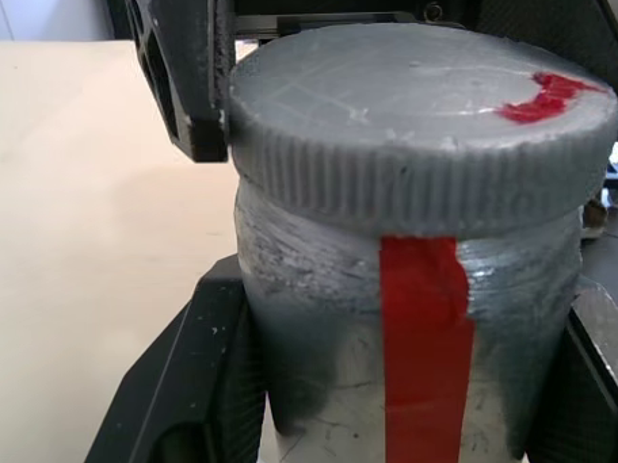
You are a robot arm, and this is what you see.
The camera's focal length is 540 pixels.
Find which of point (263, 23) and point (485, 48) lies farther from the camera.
point (263, 23)
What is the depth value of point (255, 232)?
65 mm
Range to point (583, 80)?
64 mm
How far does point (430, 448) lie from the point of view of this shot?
68 mm
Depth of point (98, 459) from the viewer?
59 mm
